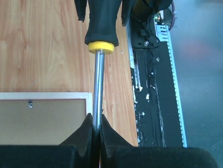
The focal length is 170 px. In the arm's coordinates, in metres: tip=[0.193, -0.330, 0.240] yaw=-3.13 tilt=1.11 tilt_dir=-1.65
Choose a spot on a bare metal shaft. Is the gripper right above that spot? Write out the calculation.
Bare metal shaft: pixel (98, 85)
Where the gripper would land: (78, 126)
Offset right in the image: about -0.008 m, ignoring height (the point only appears right of the landing spot because of the viewpoint)
Offset up in the image: about 0.014 m
Image right, in the arm's axes = (cos(yaw), sin(yaw)) = (cos(-3.13), sin(-3.13)) = (-1.000, -0.012)
Image up, in the arm's axes = (-sin(yaw), cos(yaw)) = (0.012, -1.000)
Move = offset right * image right + offset up * image up = -0.008 * (-1.000, -0.012) + 0.014 * (0.012, -1.000) = (0.008, -0.014) m
New position = tip + move = (0.193, -0.330) + (0.008, -0.014) = (0.201, -0.344) m
Length of the move = sqrt(0.008^2 + (-0.014)^2) = 0.016 m
Lined up (within 0.02 m)? 0.016 < 0.02, so yes
